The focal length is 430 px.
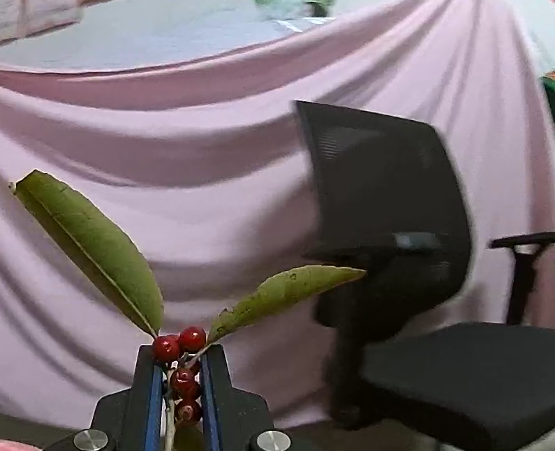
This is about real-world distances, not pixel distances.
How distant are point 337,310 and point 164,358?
0.521m

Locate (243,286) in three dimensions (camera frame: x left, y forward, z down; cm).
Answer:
(7.8, 98.4, 14.0)

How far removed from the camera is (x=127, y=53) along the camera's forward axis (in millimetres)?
1057

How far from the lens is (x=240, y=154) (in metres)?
1.018

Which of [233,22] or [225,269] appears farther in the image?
[233,22]

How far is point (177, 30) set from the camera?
3.492ft

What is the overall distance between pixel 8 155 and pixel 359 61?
0.953 metres

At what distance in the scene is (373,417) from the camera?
581mm

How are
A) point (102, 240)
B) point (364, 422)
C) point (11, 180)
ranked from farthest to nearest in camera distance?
1. point (11, 180)
2. point (364, 422)
3. point (102, 240)

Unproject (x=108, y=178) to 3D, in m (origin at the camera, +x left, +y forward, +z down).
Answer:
(0.416, 1.007, -0.121)

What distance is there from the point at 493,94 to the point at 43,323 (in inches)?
52.33

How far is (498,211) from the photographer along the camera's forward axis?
1.014 m

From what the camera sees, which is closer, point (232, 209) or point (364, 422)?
point (364, 422)

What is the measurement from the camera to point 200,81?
1.011 metres

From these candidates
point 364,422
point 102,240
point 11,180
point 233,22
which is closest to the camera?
point 102,240

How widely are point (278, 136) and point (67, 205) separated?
0.942m

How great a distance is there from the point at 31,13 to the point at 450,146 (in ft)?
4.144

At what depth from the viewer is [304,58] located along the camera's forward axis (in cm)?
103.4

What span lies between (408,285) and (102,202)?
74.0 cm

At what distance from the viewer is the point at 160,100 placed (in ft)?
3.320

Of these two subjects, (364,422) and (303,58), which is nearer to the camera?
(364,422)

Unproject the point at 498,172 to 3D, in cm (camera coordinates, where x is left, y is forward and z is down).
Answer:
(-59.0, 102.1, -13.9)

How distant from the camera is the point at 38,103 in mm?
979
